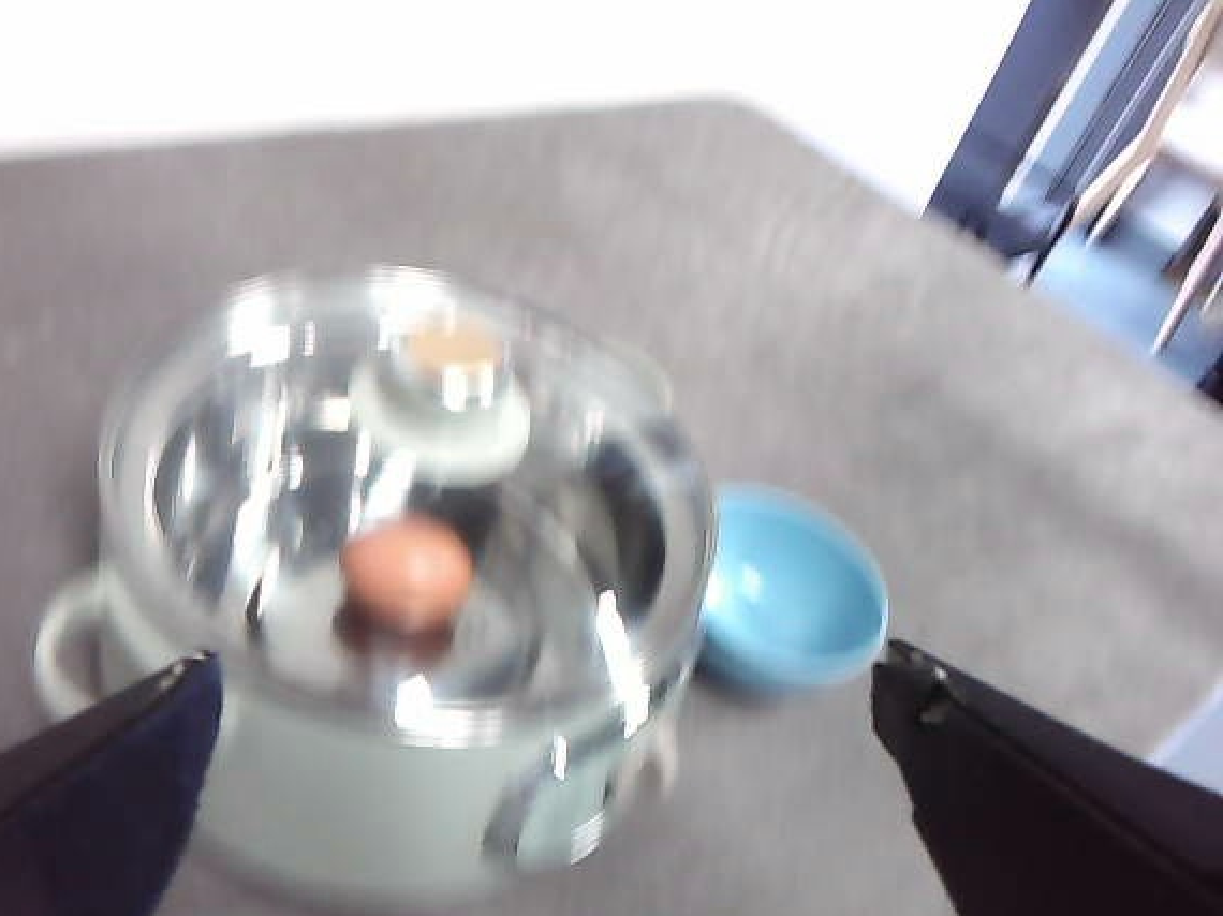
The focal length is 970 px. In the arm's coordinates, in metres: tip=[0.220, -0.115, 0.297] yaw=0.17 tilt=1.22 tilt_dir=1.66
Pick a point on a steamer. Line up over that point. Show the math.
Steamer: pixel (389, 803)
Going straight down, the gripper lands: below the image
Offset right in the image: about -0.013 m
Offset up in the image: about 0.095 m
Image right, in the arm's axes = (cos(yaw), sin(yaw)) = (cos(0.17), sin(0.17)) = (0.986, 0.169)
Image up, in the arm's axes = (-sin(yaw), cos(yaw)) = (-0.169, 0.986)
Move = offset right * image right + offset up * image up = -0.013 * (0.986, 0.169) + 0.095 * (-0.169, 0.986) = (-0.029, 0.091) m
Goal = tip + move = (0.220, -0.115) + (-0.029, 0.091) = (0.191, -0.024) m
Distance to move = sqrt((-0.029)^2 + 0.091^2) = 0.096 m
Lined up to begin with (within 0.02 m)? 0.096 >= 0.02, so no
